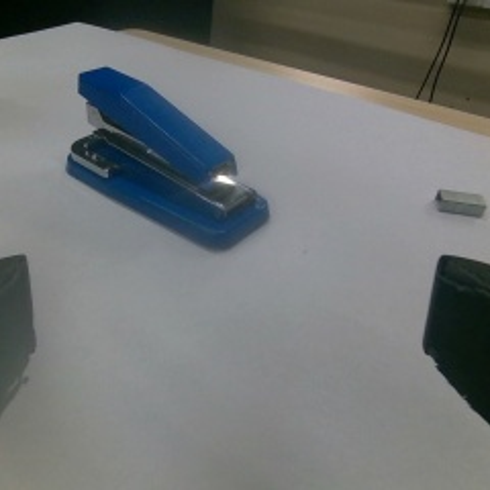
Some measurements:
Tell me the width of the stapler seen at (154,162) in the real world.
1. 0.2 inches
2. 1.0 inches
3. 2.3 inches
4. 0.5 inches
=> 3. 2.3 inches
